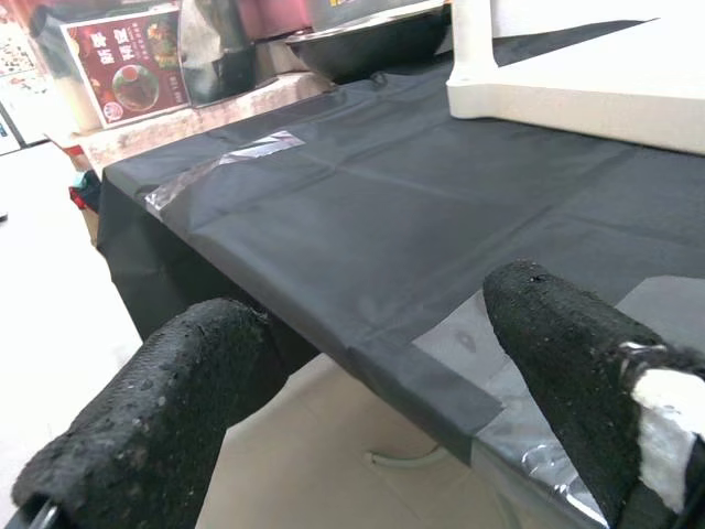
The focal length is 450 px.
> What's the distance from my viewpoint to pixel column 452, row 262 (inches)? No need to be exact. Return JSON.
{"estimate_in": 9}
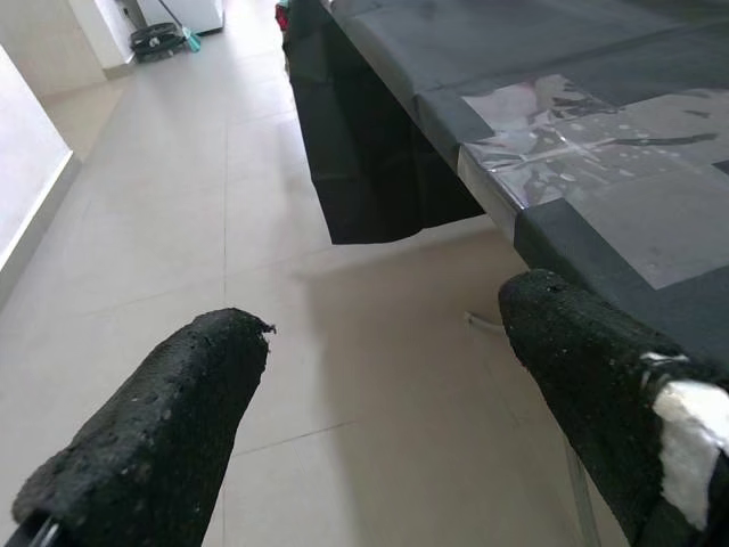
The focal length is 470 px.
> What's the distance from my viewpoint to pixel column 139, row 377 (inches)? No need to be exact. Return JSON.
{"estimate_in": 3}
